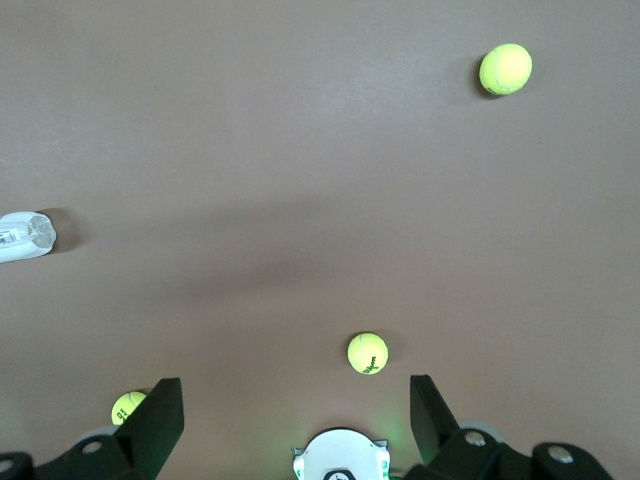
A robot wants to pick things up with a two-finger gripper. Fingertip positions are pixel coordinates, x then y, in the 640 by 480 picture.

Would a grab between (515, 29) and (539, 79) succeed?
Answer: No

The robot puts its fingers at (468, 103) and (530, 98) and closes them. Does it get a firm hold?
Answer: No

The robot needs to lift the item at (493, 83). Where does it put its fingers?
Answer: [[495, 40], [508, 100]]

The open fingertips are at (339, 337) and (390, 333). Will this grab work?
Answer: No

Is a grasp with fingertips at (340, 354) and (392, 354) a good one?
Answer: Yes

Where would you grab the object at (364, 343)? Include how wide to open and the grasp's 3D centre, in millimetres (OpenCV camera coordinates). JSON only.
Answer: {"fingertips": [[342, 354], [392, 347]], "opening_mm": 87, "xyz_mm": [78, 189, 669]}

